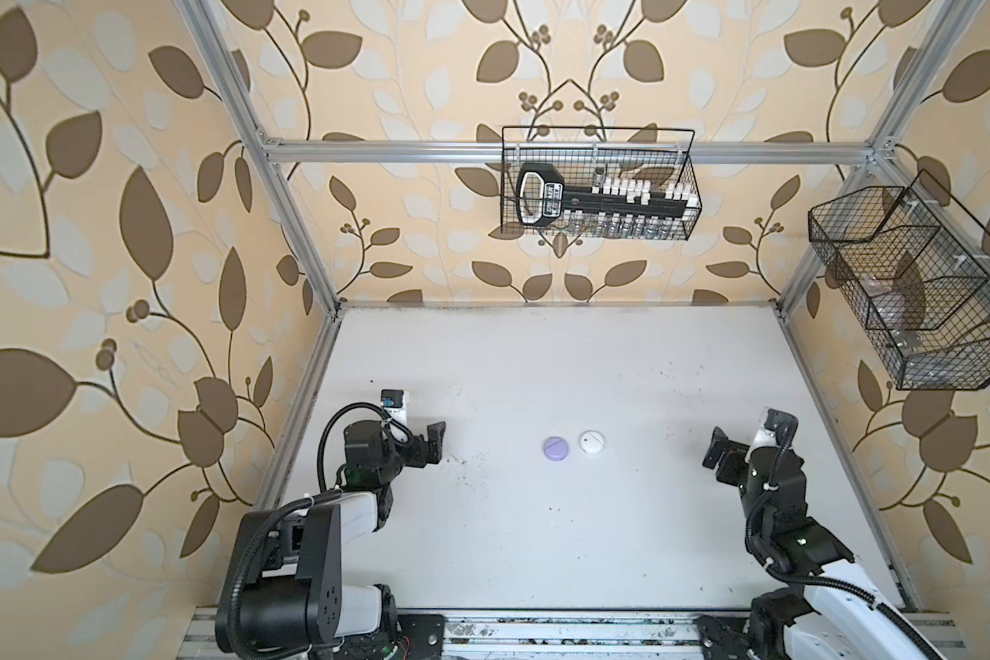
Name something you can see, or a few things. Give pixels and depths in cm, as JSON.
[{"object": "black tool with white parts", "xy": [544, 195], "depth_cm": 84.7}, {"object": "aluminium frame back bar", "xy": [272, 151], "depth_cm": 93.2}]
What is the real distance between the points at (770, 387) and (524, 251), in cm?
64.0
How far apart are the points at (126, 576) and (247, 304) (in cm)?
48.1
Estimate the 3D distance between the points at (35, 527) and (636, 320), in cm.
110.0
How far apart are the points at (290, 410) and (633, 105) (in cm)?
96.4
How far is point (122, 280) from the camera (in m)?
0.646
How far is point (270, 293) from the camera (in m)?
0.994
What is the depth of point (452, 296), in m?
1.246
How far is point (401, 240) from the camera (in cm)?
111.3
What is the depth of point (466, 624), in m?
0.774
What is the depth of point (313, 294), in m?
1.209
